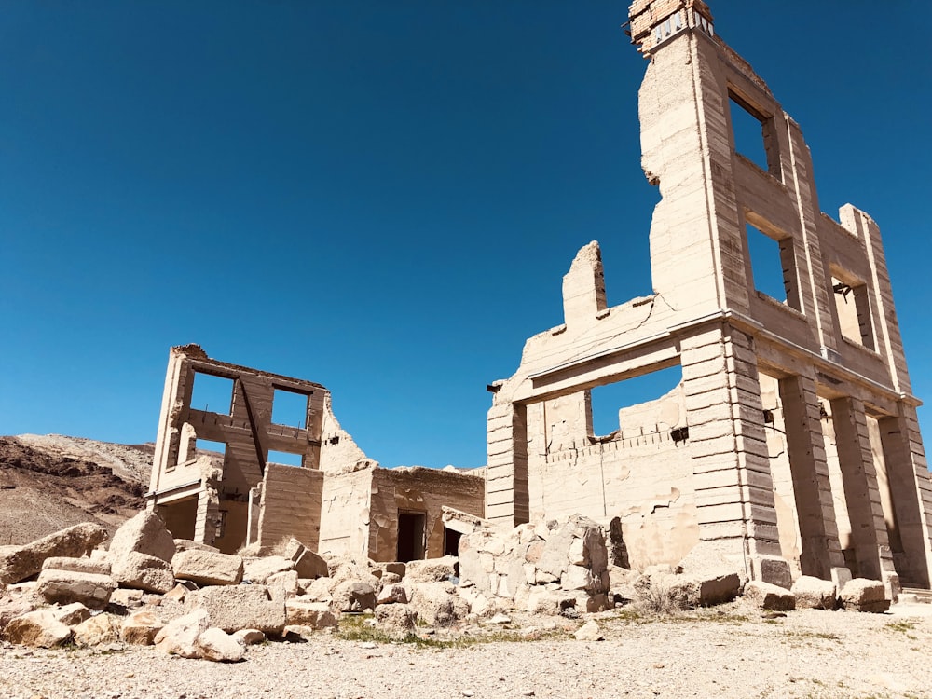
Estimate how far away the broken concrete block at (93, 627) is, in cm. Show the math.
Edges: (72, 629), (118, 629)
True size: about 36.0 cm
Size in pixels = 118 - 72 = 46 px
Focal length: about 720 px
Distance = focal length * true size / size in pixels = 720 * 36.0 / 46 = 563.5 cm
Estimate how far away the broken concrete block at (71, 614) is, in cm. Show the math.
Edges: (55, 618), (89, 609)
True size: about 29.2 cm
Size in pixels = sqrt((89 - 55)^2 + (618 - 609)^2) = 35 px
Distance = focal length * true size / size in pixels = 720 * 29.2 / 35 = 600.7 cm
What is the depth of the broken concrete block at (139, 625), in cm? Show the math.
Edges: (120, 626), (163, 626)
True size: about 33.9 cm
Size in pixels = 163 - 120 = 43 px
Distance = focal length * true size / size in pixels = 720 * 33.9 / 43 = 567.6 cm
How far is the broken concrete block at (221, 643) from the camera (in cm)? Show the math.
Edges: (196, 645), (244, 645)
True size: about 34.5 cm
Size in pixels = 244 - 196 = 48 px
Distance = focal length * true size / size in pixels = 720 * 34.5 / 48 = 517.5 cm
